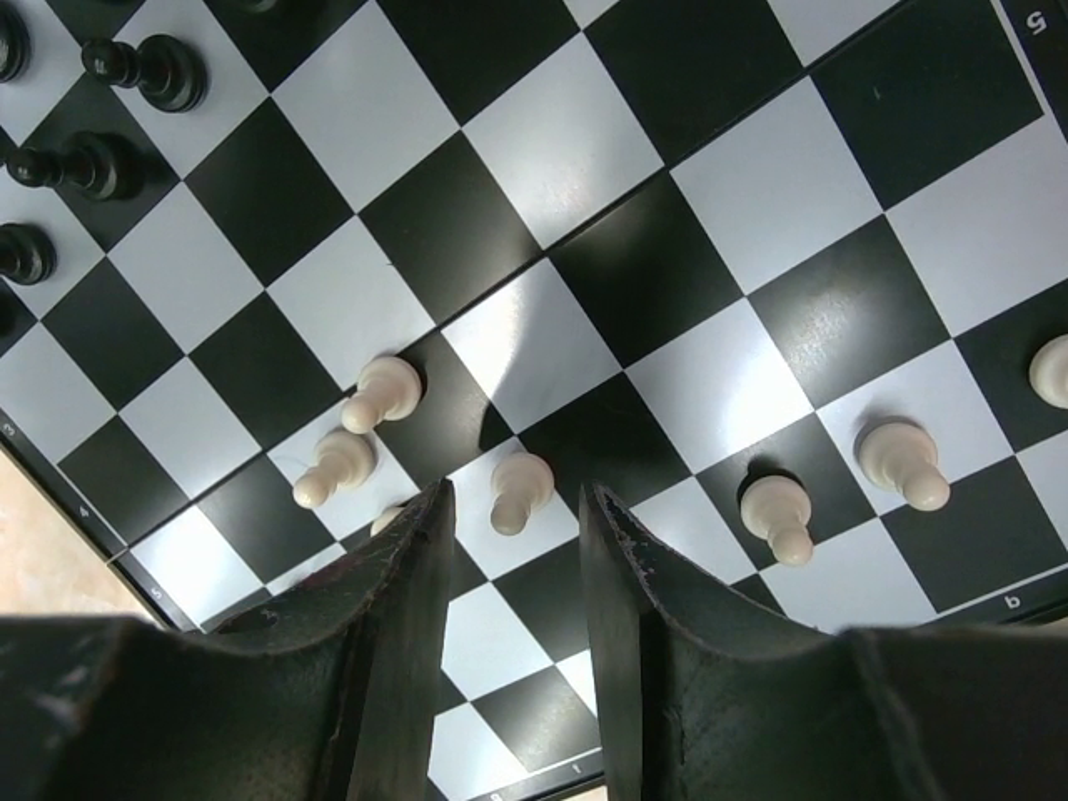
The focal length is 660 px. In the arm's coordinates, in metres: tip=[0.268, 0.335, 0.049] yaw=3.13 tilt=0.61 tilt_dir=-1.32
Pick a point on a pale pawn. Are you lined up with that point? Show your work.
Pale pawn: pixel (776, 508)
Where the gripper would land if it went straight down: (520, 488)
Gap right in the picture ≈ 0.058 m
Gap up in the picture ≈ -0.001 m
Picture right, in the arm's axes = (cos(yaw), sin(yaw)) = (cos(3.13), sin(3.13)) = (-1.000, 0.012)
Picture up, in the arm's axes = (-sin(yaw), cos(yaw)) = (-0.012, -1.000)
Move = gap right × picture right + gap up × picture up = 0.058 × (-1.000, 0.012) + (-0.001) × (-0.012, -1.000) = (-0.058, 0.002) m
Goal = tip + move = (0.268, 0.335) + (-0.058, 0.002) = (0.210, 0.337) m
Distance to move = √((-0.058)² + 0.002²) = 0.058 m
Lined up (within 0.02 m)? 0.058 ≥ 0.02, so no
